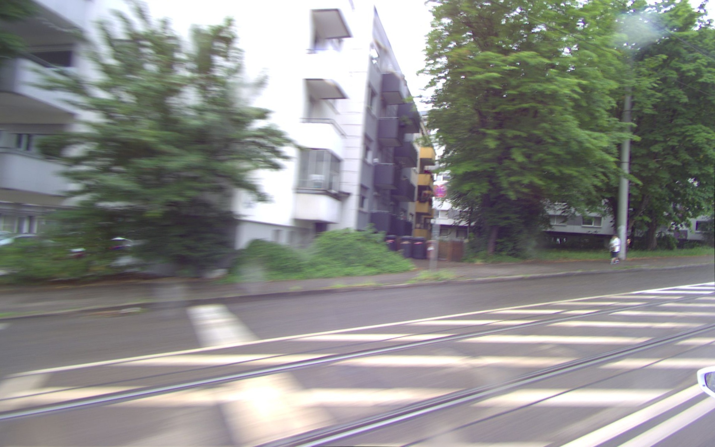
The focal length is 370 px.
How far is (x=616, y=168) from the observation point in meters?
21.9

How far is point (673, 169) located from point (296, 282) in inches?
1362

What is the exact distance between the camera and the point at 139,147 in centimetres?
929

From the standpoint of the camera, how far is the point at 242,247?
1158 cm

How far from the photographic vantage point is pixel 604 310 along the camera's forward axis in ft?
23.8

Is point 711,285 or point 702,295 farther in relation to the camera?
point 711,285

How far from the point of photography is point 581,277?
12738 mm

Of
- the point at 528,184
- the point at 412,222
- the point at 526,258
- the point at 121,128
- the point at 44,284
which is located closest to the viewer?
the point at 121,128

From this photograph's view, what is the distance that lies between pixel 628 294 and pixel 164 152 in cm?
1160

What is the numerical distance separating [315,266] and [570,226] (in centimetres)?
4835

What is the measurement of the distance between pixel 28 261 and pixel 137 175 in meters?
3.06

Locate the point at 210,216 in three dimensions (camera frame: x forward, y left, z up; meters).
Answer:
(10.19, 4.15, 0.24)

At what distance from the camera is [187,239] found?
10.0m

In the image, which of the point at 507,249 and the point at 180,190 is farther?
the point at 507,249

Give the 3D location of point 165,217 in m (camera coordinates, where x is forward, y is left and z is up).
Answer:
(9.80, 5.21, 0.21)

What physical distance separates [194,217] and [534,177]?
12.1 meters

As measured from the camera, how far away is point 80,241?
9.28m

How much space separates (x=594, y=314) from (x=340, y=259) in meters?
7.73

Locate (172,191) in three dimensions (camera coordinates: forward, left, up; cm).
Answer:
(853, 437, 78)

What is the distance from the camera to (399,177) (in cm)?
2680

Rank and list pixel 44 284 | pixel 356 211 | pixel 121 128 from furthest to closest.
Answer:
1. pixel 356 211
2. pixel 44 284
3. pixel 121 128

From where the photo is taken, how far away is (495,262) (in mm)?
16315
